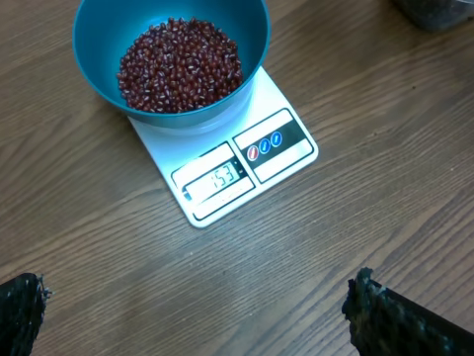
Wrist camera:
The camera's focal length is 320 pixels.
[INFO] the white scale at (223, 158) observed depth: 32 centimetres.
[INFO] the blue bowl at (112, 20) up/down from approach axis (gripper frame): Up by 7 centimetres.
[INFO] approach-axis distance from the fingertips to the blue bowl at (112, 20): 27 centimetres.
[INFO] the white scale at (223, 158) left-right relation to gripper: Right.
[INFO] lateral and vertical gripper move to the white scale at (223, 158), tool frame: Right by 2 centimetres / down by 5 centimetres.
